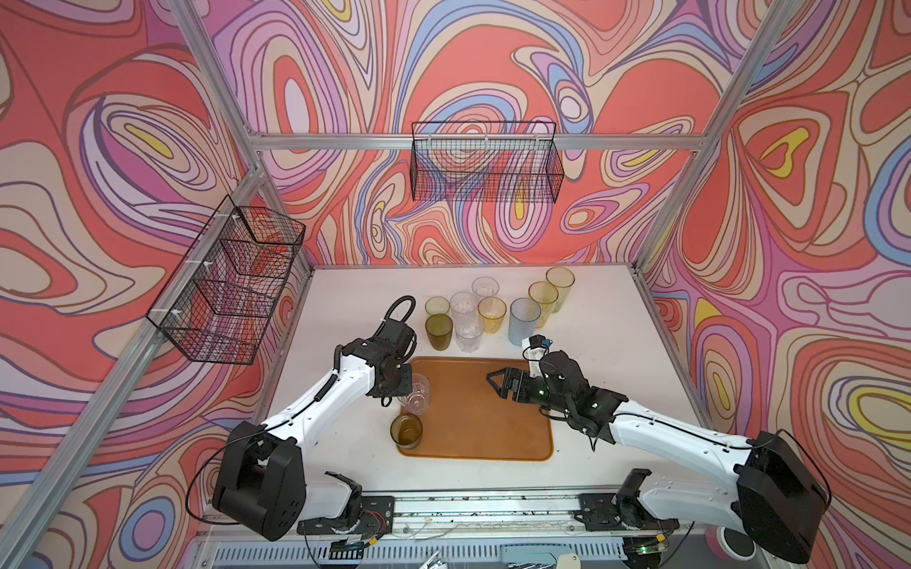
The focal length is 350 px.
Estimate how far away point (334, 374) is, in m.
0.528
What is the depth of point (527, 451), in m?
0.836
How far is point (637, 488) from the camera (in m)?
0.650
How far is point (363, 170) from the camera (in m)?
0.995
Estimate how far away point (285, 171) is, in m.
0.984
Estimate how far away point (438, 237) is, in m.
1.182
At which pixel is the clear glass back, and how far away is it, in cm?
(483, 286), 112.5 cm
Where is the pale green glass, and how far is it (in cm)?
(434, 305), 103.8 cm
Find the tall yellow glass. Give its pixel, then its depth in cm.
(545, 294), 104.3 cm
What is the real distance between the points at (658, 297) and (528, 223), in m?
0.512
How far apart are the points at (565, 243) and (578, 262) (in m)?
0.113
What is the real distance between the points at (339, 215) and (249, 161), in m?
0.277
